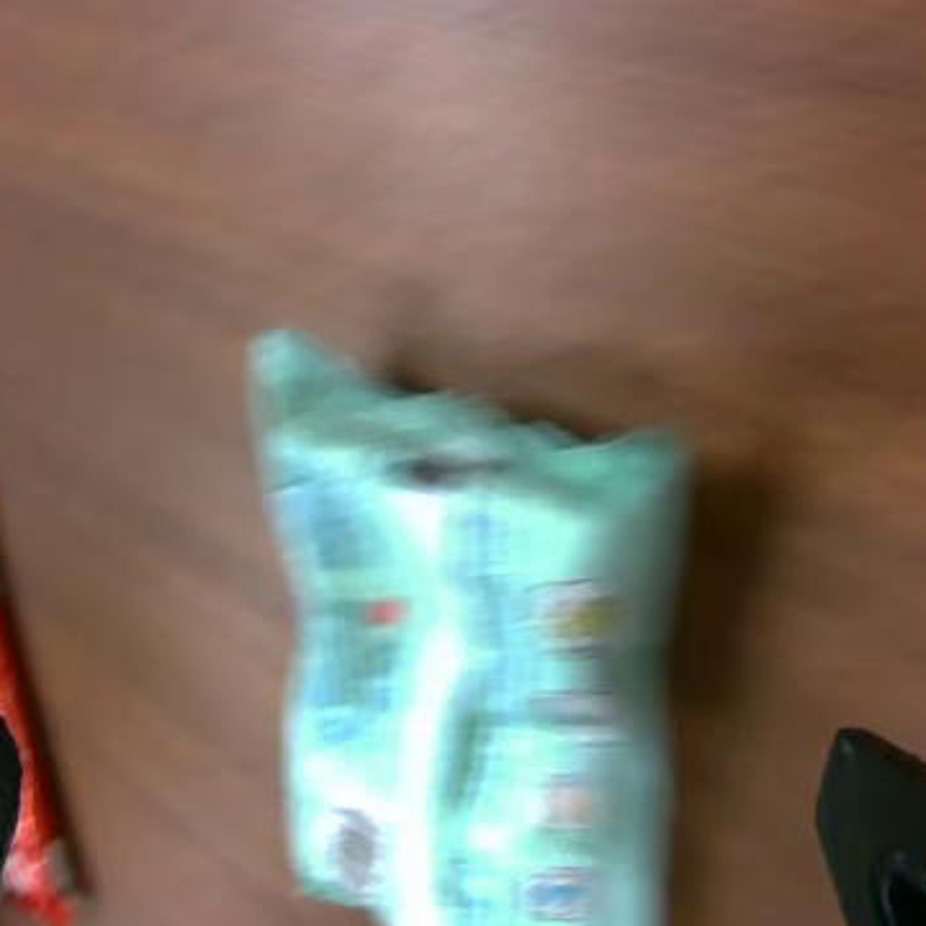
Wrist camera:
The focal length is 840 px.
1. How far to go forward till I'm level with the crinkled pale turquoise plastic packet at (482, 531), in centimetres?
4 cm
